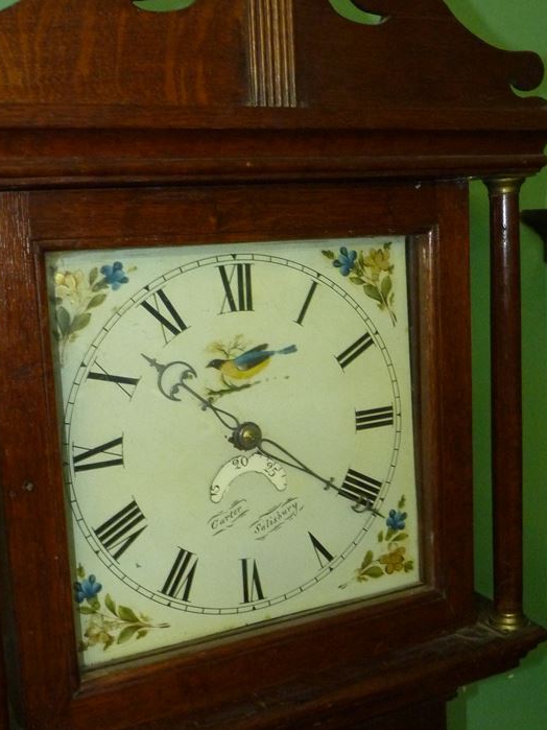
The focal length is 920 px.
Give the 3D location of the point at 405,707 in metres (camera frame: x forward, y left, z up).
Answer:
(0.87, -0.12, -0.32)

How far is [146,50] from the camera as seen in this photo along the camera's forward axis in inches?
26.7

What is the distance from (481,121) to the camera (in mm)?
792

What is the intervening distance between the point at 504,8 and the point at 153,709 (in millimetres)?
851

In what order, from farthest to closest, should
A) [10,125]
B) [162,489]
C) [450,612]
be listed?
[450,612]
[162,489]
[10,125]

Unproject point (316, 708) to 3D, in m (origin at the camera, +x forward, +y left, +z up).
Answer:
(0.78, -0.04, -0.29)

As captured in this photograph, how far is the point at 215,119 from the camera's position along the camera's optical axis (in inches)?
26.9

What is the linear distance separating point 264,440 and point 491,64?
0.39 m

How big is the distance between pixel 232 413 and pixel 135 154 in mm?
224

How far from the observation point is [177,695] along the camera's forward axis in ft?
2.46

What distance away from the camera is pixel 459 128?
30.7 inches

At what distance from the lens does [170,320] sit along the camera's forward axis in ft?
2.41

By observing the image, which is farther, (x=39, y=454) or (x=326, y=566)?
(x=326, y=566)

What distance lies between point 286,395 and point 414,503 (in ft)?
0.59

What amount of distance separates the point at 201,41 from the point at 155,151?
98 mm

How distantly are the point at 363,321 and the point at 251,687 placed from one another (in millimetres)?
327

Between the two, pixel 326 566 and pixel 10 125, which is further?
pixel 326 566

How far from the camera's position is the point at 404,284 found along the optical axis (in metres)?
0.84

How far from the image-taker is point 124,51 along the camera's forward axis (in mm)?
673

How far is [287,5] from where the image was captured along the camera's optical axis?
28.6 inches

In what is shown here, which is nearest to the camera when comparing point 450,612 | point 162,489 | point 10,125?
point 10,125

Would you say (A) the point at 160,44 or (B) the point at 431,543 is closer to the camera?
(A) the point at 160,44

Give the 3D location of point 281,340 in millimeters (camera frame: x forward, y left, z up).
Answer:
(780, -7, 20)
